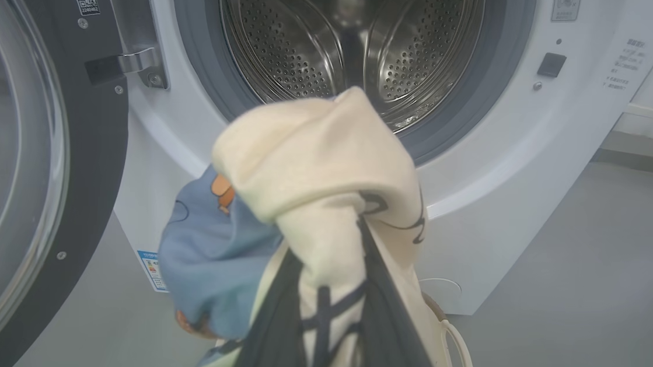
**Question:** What is the distance between the camera and the surface at (521, 356)?
(1) 10.5 cm (2) 47.1 cm (3) 22.3 cm
**Answer:** 2

**Question:** What is the distance between the camera and the surface at (125, 259)?
(1) 89.4 cm (2) 57.5 cm
**Answer:** 2

**Question:** What is the distance between the camera and the surface at (615, 145)?
(1) 114.5 cm (2) 81.4 cm
**Answer:** 1

**Question:** What is the distance between the camera and the surface at (531, 29)?
(1) 13.7 cm (2) 7.4 cm (3) 4.1 cm (4) 25.1 cm
**Answer:** 4

**Question:** What is the distance between the camera and the surface at (67, 283)?
(1) 14.0 cm (2) 24.9 cm
**Answer:** 2

**Question:** What is the distance between the camera and the surface at (494, 96)?
(1) 46.3 cm (2) 28.7 cm (3) 17.7 cm
**Answer:** 2

**Question:** What's the depth of the surface at (33, 213) in this frame?
(1) 53.6 cm (2) 20.7 cm (3) 33.3 cm
**Answer:** 2

